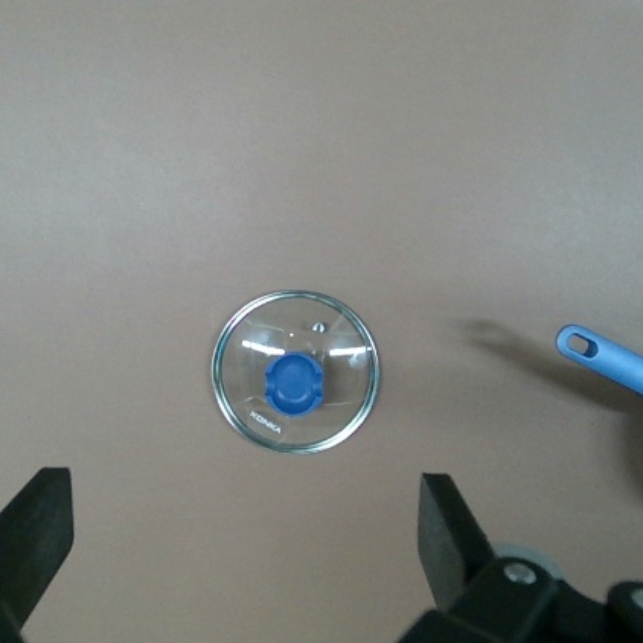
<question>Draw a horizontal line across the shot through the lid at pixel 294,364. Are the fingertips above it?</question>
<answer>No.</answer>
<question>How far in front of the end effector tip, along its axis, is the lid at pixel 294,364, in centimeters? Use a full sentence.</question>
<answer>The forward offset of the lid at pixel 294,364 from the gripper's fingertips along the tool axis is 39.7 centimeters.</answer>
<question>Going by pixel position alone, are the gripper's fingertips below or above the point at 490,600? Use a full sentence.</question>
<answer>In the photo, the gripper's fingertips are above the point at 490,600.</answer>
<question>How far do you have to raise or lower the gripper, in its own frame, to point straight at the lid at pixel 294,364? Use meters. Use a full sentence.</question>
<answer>The up/down offset of the lid at pixel 294,364 from the tool axis, in the gripper's own frame, is 0.050 meters down.</answer>
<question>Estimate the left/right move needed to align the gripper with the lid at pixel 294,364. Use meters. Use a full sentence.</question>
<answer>The sideways correction needed to align the end effector with the lid at pixel 294,364 is 0.020 meters right.</answer>
